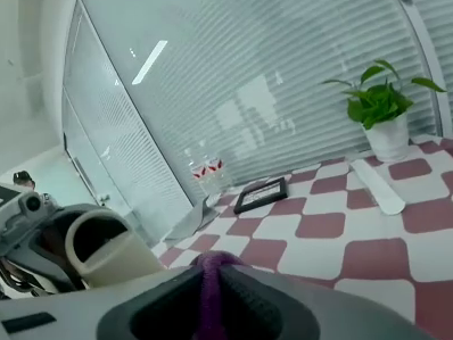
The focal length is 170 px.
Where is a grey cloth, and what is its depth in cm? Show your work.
Location: (202, 214)
Endpoints: (164, 242), (209, 208)
Apparent span = sqrt((209 - 164)^2 + (242 - 208)^2) = 56 px
True span ≈ 20.0 cm
Distance = focal length * true span / apparent span = 170 * 20.0 / 56 = 60.7 cm
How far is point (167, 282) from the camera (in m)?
0.080
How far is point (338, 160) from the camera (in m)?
0.421
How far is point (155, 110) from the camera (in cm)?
81.9
